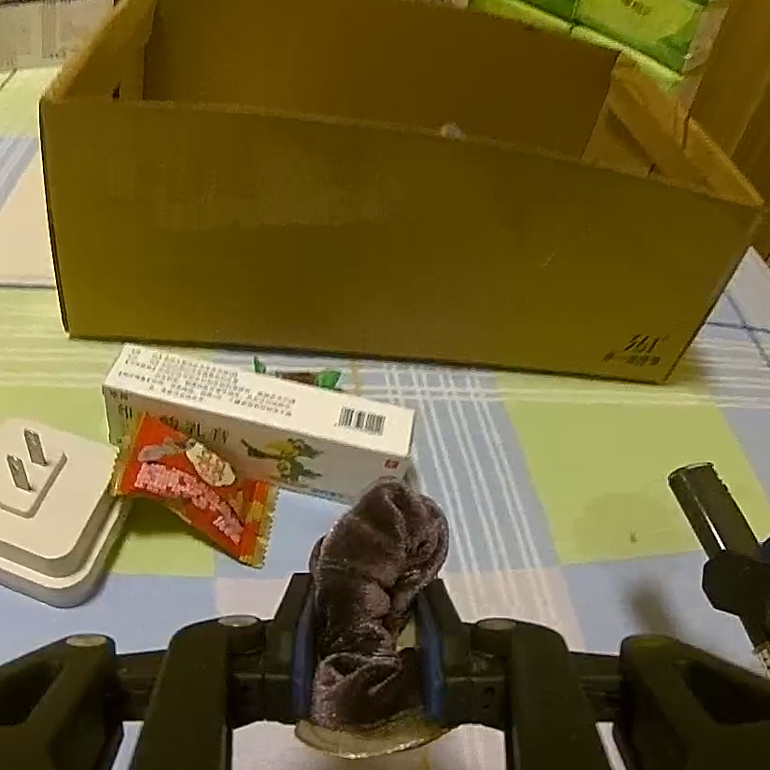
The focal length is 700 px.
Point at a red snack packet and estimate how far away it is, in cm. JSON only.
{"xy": [190, 489], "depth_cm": 25.5}
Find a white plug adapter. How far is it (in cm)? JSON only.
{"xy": [32, 526], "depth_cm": 22.8}
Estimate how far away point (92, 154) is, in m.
0.25
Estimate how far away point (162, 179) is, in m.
0.27
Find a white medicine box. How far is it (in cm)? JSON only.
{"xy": [260, 424], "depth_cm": 27.0}
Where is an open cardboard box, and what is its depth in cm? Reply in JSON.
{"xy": [391, 242], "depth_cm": 30.1}
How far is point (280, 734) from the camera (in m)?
0.22
